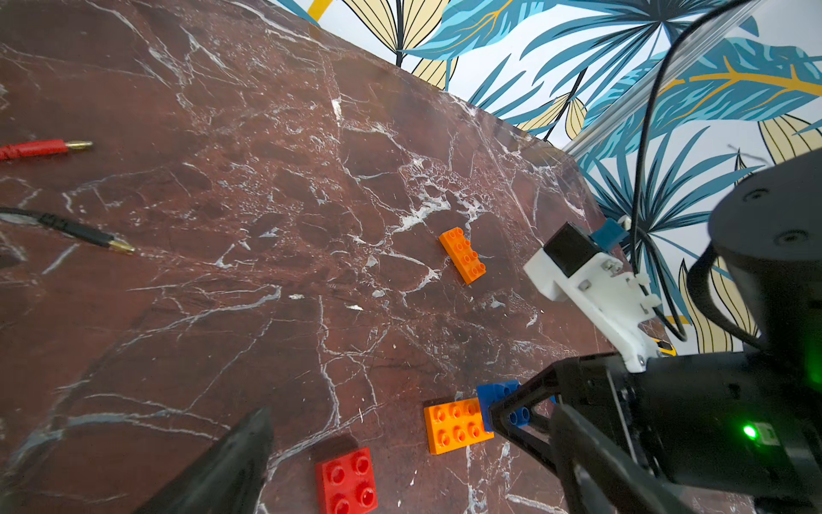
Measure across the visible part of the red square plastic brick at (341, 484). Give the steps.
Physical size ≈ 3.4 cm
Opposite edges: (318, 488), (374, 479)
Size in pixels = sqrt((374 - 318)^2 + (488 - 479)^2) = 57 px
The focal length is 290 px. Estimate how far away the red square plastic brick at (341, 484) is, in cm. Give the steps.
Depth = focal length * physical size / size in pixels = 290 * 3.4 / 57 = 17.3 cm
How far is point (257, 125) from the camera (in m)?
0.289
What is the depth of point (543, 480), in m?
0.273
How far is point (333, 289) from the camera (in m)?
0.251
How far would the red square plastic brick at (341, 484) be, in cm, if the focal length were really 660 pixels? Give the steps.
Depth = focal length * physical size / size in pixels = 660 * 3.4 / 57 = 39.4 cm
